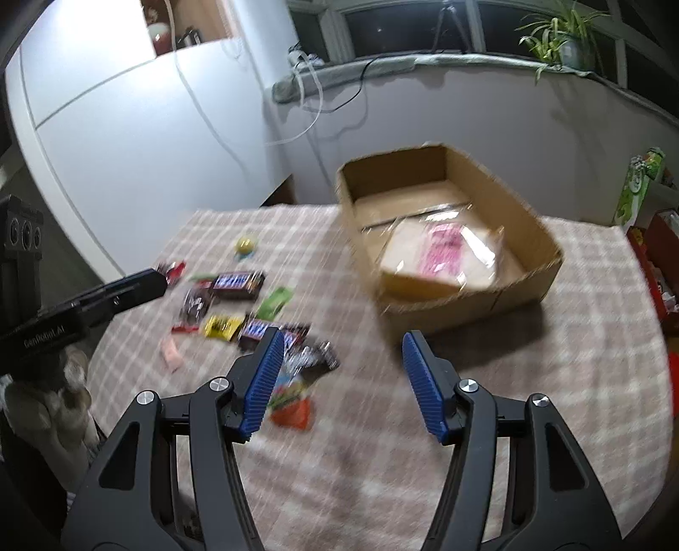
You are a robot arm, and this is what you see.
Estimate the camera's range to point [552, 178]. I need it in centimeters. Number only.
50.5
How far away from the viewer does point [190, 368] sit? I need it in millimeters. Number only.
234
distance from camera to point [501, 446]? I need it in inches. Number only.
4.9
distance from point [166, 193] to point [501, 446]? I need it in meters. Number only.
0.645
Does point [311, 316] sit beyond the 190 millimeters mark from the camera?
Yes
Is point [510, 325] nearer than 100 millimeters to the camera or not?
No
